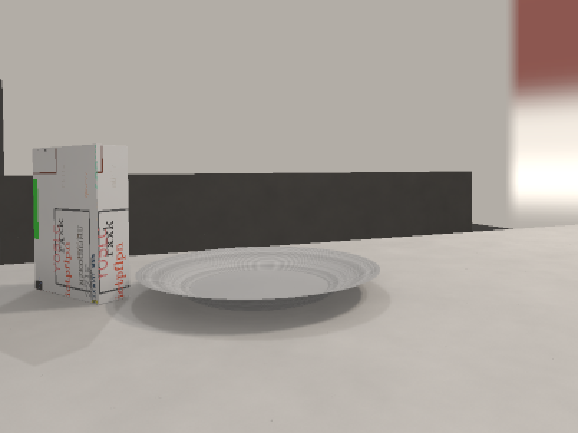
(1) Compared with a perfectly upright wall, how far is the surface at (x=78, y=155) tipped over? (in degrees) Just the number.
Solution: 0
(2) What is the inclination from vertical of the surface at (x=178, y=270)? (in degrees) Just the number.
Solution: 68
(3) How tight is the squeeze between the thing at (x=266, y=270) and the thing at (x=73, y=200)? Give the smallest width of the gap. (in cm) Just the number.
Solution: 0.6
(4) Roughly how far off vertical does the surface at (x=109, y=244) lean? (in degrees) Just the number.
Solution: 0
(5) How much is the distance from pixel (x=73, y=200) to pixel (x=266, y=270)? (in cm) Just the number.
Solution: 19.7
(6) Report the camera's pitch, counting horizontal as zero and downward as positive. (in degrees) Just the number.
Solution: 6
